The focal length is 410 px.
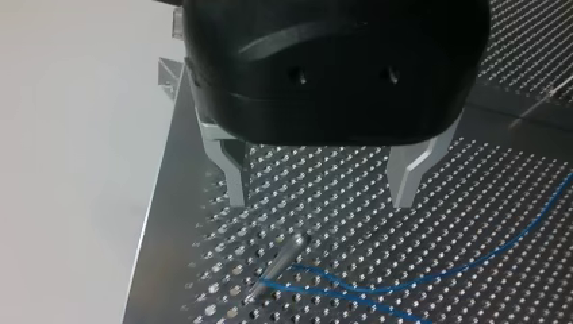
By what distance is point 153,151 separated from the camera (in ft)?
1.454

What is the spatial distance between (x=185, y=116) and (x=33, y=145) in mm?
153

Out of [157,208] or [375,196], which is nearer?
[157,208]

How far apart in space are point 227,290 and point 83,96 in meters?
0.272

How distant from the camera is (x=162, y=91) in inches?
19.48

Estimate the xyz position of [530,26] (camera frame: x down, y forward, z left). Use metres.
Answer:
(-0.282, 0.780, -0.453)

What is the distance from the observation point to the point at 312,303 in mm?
410

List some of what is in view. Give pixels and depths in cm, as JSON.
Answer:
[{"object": "plain post", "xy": [280, 261], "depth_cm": 29.7}]

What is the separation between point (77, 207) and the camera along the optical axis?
1.284 ft

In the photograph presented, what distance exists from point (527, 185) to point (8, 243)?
2.011ft

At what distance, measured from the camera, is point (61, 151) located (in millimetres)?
416

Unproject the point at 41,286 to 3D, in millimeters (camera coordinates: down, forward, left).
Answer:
(96, 352, 214)

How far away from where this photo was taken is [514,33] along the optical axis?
751 millimetres

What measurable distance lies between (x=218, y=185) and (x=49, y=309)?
0.610ft

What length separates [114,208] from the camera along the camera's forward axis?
39.9cm

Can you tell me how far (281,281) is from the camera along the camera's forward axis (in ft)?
1.331

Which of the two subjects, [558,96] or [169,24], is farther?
[558,96]
